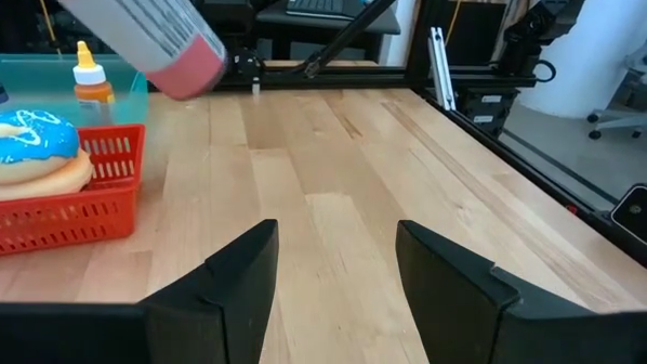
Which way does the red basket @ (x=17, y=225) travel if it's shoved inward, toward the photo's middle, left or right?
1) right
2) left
1) right
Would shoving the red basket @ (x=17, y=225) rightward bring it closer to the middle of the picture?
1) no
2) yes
2) yes
